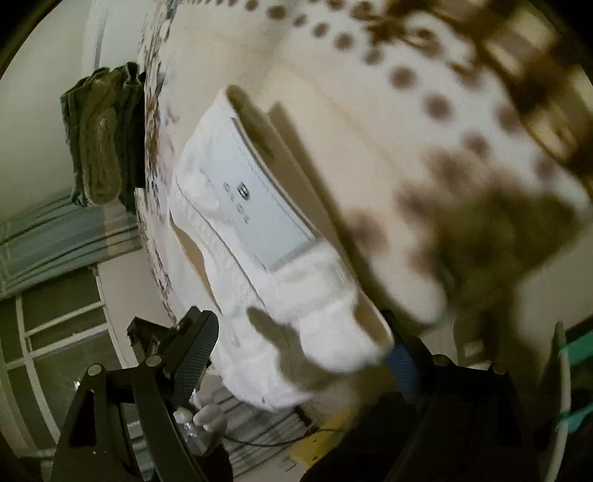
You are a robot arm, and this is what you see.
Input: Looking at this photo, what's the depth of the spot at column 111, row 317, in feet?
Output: 4.9
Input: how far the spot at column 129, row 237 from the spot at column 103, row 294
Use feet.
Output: 2.0
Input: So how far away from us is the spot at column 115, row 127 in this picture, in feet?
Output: 1.3
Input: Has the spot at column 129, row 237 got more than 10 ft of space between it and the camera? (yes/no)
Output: No
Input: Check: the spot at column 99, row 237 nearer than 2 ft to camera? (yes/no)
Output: No
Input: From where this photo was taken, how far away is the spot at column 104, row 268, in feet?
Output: 5.3
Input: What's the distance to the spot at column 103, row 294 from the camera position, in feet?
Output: 5.0
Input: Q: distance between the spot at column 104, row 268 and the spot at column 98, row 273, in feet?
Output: 0.3
